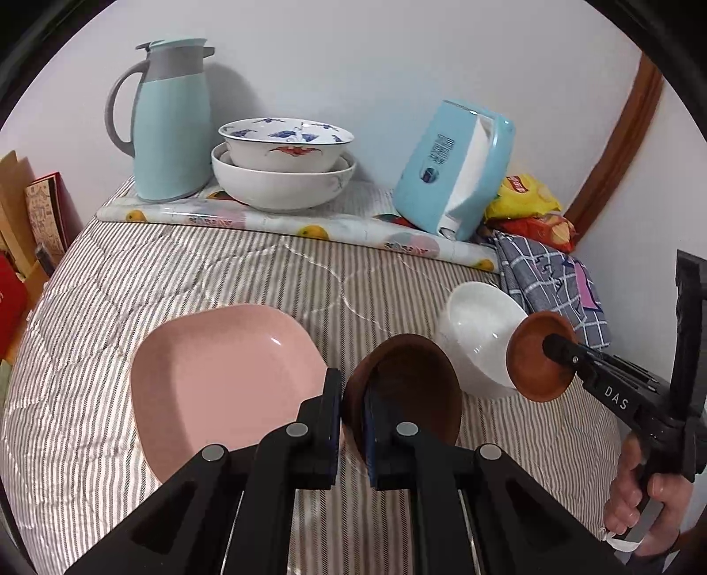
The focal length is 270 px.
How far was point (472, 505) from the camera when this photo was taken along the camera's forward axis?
5.3cm

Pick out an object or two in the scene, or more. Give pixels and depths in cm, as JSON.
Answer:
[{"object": "dark brown bowl", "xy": [411, 389], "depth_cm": 12.1}, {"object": "pink plate", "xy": [221, 370], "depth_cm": 19.2}, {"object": "white bowl", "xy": [481, 327], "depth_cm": 27.2}]

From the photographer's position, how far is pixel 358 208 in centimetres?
39.0

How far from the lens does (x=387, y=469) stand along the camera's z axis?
0.063m

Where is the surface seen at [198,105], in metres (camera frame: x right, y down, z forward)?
(-0.198, -0.265, 0.240)

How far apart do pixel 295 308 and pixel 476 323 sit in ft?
0.627

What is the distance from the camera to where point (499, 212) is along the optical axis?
394 mm

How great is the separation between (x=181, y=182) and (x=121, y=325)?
21.8 cm

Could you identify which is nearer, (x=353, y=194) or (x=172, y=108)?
(x=172, y=108)

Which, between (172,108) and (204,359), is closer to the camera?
(204,359)

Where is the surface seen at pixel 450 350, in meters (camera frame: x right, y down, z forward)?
(0.084, 0.036, 0.212)

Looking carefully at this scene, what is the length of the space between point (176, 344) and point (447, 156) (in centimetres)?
36.6

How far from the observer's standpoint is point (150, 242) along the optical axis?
26.4 cm

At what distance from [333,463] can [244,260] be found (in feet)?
0.847

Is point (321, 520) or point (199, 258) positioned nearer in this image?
point (321, 520)

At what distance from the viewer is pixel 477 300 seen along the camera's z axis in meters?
0.267

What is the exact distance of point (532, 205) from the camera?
0.379 metres

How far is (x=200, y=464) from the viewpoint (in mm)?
55
